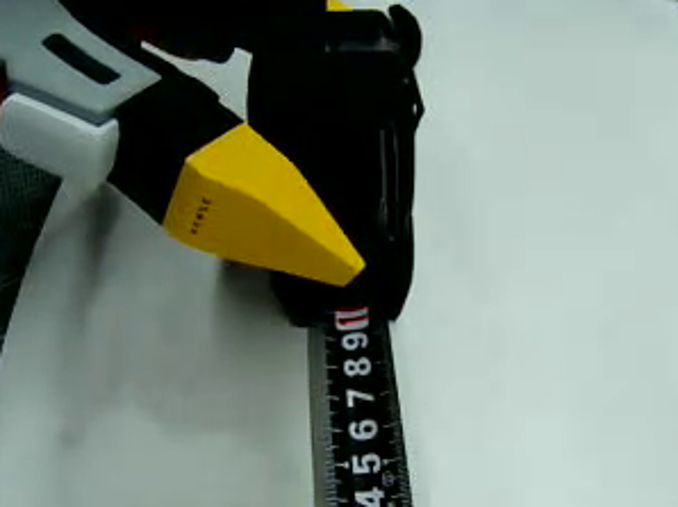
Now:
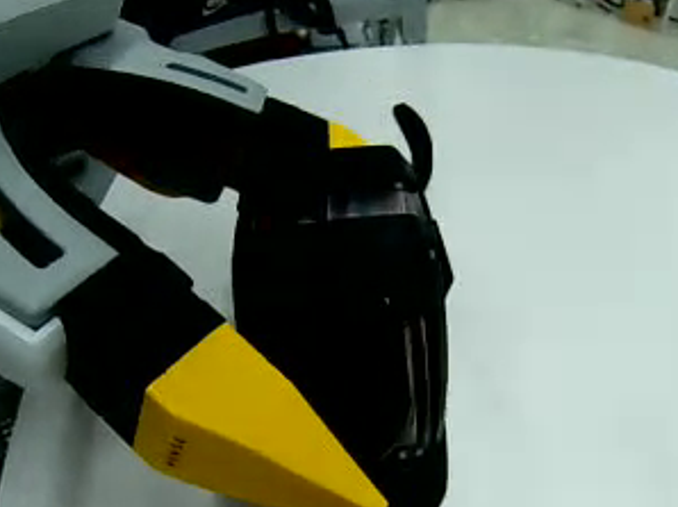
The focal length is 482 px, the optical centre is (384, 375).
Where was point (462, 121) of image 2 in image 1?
[458, 32]
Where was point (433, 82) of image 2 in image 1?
out of view
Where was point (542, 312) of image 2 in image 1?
[514, 176]
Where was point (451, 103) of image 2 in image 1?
[448, 13]
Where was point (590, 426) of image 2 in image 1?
[553, 268]
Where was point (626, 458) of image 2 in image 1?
[586, 298]
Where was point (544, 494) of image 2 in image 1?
[508, 318]
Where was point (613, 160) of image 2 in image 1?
[595, 65]
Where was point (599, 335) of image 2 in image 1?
[566, 198]
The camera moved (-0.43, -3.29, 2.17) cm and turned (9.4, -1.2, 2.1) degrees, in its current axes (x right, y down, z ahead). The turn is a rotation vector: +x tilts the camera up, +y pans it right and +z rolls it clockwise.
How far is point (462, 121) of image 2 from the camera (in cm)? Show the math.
Same point in image 1: (458, 32)
Lens distortion: too large to triangulate
Depth by eye ≈ 27.6 cm
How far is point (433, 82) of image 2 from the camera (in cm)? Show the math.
Same point in image 1: out of view, so can't triangulate
Depth by eye ≈ 31.4 cm
